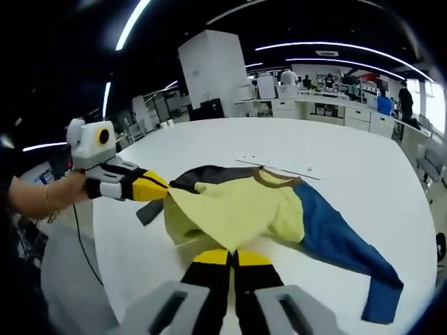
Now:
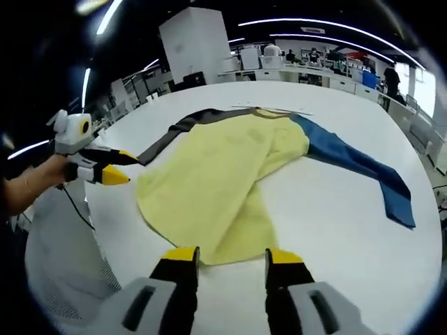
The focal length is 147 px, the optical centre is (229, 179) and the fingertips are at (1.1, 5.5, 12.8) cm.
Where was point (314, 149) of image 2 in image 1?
[311, 239]
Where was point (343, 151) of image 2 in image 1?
[341, 244]
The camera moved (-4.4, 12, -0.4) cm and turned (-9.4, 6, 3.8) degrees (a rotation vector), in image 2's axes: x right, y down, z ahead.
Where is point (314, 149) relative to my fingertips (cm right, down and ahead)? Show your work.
Same point in image 1: (311, 239)
Lens distortion: too large to triangulate
Depth ≈ 23.9 cm
Right of the camera ≈ 15.9 cm
Down from the camera ≈ -5.8 cm
Offset = (right, down, depth) - fingertips = (15.9, -5.8, 23.9) - (1.1, 5.5, 12.8) = (14.8, -11.3, 11.1) cm
If I closed now, would that point be between the fingertips? no
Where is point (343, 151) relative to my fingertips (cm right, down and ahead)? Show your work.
Same point in image 1: (341, 244)
Lens distortion: too large to triangulate
Depth ≈ 22.4 cm
Right of the camera ≈ 22.4 cm
Down from the camera ≈ -5.6 cm
Offset = (right, down, depth) - fingertips = (22.4, -5.6, 22.4) - (1.1, 5.5, 12.8) = (21.3, -11.1, 9.6) cm
If I closed now, would that point be between the fingertips? no
